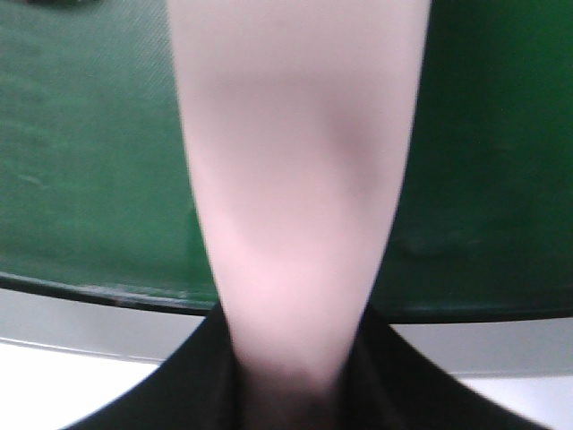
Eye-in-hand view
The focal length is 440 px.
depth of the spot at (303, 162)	3.1 in
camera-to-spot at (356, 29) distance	3.0 in
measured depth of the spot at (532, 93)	6.8 in
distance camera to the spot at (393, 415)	2.4 in
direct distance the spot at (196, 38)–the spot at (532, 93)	5.8 in
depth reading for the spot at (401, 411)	2.4 in
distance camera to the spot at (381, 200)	3.4 in
